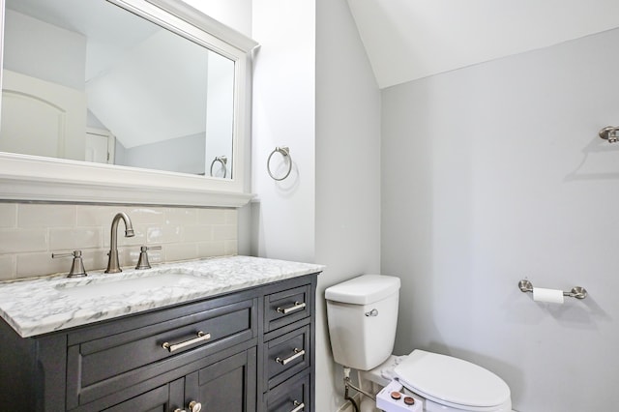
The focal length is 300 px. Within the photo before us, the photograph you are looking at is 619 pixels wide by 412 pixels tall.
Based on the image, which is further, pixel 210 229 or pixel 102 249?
pixel 210 229

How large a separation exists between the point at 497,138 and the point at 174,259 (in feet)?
5.79

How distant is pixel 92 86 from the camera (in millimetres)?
1168

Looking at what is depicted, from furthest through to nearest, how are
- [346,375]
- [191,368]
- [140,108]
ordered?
[346,375], [140,108], [191,368]

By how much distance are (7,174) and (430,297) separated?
78.9 inches

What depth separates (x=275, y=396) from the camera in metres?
1.06

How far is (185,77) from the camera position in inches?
58.1

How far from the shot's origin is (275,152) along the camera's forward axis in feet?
5.14

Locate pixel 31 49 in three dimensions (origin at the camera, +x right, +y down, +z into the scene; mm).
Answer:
(-955, -537, 1040)

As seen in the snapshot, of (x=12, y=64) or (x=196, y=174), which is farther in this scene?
(x=196, y=174)

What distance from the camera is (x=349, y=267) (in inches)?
68.0

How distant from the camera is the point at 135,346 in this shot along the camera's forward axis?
715mm

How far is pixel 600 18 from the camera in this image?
138 cm

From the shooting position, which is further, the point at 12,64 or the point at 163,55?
the point at 163,55

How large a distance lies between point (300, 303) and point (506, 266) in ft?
3.80

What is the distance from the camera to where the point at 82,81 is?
45.2 inches

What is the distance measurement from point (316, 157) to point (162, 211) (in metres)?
0.75

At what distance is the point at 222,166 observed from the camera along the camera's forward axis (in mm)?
1588

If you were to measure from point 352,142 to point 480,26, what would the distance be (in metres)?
0.88

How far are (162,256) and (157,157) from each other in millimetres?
441

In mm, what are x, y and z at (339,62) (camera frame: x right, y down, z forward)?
(169, -797, 1681)

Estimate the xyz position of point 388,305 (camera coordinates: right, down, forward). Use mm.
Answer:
(400, 503, 1537)

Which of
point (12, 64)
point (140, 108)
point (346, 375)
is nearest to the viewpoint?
point (12, 64)
